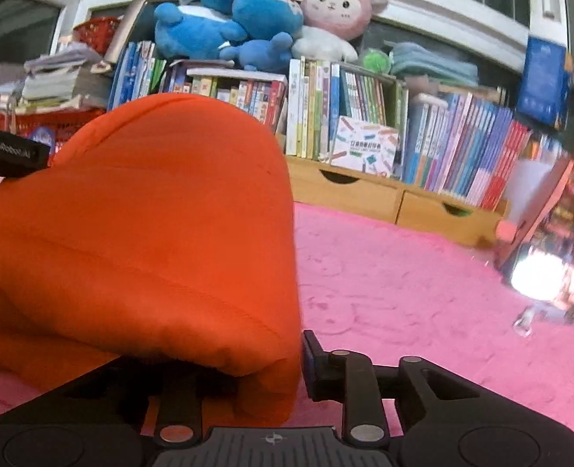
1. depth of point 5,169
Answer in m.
Depth: 0.142 m.
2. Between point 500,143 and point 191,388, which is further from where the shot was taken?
It's point 500,143.
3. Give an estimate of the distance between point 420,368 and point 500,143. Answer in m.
It comes to 0.657 m.
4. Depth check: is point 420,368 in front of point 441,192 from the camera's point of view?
yes
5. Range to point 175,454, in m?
Roughly 0.045 m from the viewpoint.
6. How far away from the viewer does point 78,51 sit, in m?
That's 0.469 m.
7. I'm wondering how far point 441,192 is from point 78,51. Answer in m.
Best guess: 0.770 m.
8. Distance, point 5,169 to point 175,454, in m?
Close to 0.200 m.
